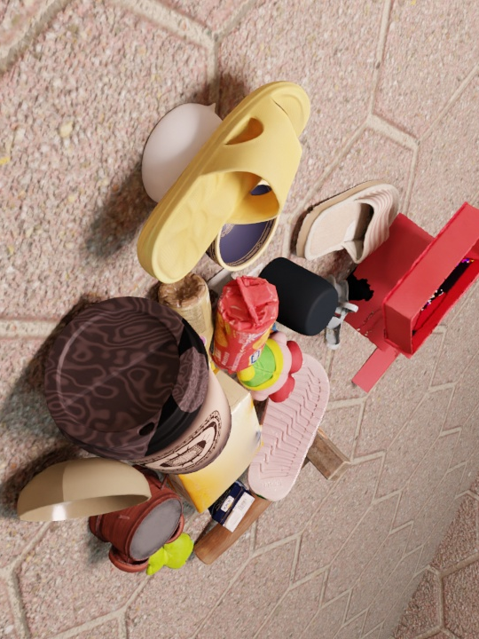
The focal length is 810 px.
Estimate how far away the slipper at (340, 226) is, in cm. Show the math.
Edge pixels: (301, 221), (393, 221)
True size across the line of sight ≈ 13.8 cm
Size in pixels = 393 - 301 = 92 px
Distance from the camera = focal length × true size / size in pixels = 810 × 13.8 / 92 = 121.5 cm
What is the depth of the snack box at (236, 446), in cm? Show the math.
Edge pixels: (247, 391), (192, 506)
True size across the line of sight ≈ 17.9 cm
Size in pixels = √((247 - 192)² + (506 - 391)²) = 127 px
Distance from the camera = focal length × true size / size in pixels = 810 × 17.9 / 127 = 114.2 cm
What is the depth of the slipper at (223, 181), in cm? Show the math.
Edge pixels: (304, 91), (156, 280)
True size across the line of sight ≈ 24.6 cm
Size in pixels = √((304 - 156)² + (280 - 91)²) = 240 px
Distance from the camera = focal length × true size / size in pixels = 810 × 24.6 / 240 = 83.0 cm
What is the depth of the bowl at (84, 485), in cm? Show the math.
Edge pixels: (16, 501), (147, 479)
True size across the line of sight ≈ 15.3 cm
Size in pixels = √((147 - 16)² + (501 - 479)²) = 133 px
Distance from the camera = focal length × true size / size in pixels = 810 × 15.3 / 133 = 93.2 cm
